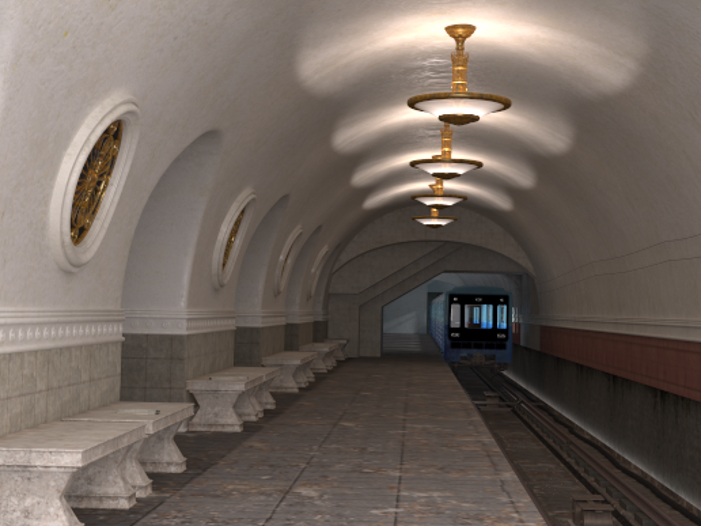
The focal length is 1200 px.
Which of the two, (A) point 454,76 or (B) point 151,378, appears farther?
(B) point 151,378

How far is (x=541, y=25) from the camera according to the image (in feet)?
36.4

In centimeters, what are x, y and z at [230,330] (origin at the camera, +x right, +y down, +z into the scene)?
(-151, 85, 1524)

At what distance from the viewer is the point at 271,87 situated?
11209mm

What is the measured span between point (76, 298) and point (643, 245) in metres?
9.85

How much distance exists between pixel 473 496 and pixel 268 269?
10.5m

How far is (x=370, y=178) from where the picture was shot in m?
22.1

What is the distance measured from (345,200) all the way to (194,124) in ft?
42.5

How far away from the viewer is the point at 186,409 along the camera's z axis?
920cm

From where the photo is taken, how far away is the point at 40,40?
20.3 ft

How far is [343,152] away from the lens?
57.5 feet

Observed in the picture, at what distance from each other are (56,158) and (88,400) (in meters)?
2.16

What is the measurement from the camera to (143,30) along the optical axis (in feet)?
24.5

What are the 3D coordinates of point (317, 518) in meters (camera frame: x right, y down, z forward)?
(-0.20, 1.53, 7.31)

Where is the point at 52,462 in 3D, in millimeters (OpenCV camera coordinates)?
(-1545, 1034, 6314)

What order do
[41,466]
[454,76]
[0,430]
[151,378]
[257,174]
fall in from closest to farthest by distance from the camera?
[41,466], [0,430], [454,76], [151,378], [257,174]

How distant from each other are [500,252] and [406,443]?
64.0 ft

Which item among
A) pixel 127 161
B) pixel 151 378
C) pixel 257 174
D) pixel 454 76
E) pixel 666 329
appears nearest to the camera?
pixel 127 161

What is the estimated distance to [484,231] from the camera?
30675 mm

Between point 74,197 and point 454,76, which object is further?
point 454,76

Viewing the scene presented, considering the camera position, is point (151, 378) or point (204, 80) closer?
point (204, 80)

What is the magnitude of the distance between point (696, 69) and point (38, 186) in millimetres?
5630

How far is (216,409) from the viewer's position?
12.4 m
